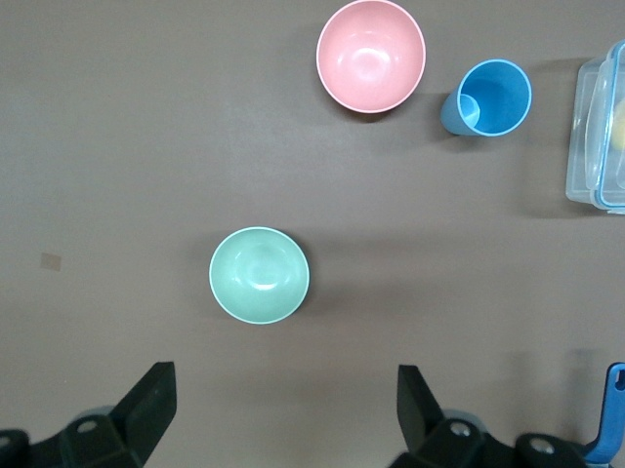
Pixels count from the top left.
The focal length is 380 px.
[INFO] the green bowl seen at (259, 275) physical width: 5.4 in
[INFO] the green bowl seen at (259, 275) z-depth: 22.0 in
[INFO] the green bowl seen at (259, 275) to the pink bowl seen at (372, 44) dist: 14.0 in
